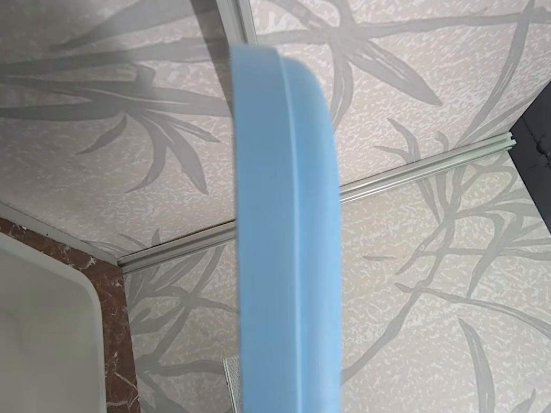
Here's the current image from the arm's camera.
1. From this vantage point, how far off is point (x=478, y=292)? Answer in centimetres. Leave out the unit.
73.9
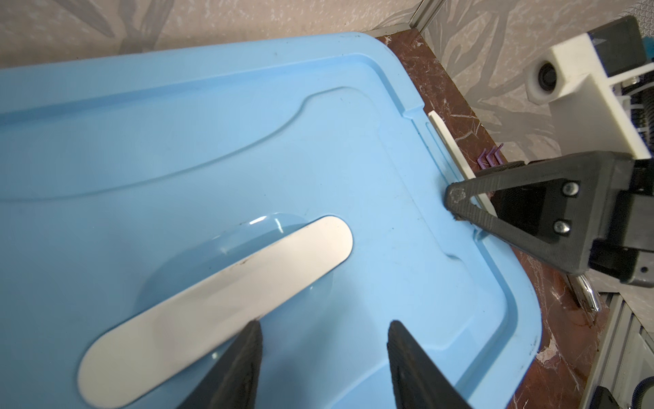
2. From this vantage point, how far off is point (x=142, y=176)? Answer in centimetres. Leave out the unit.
10.0
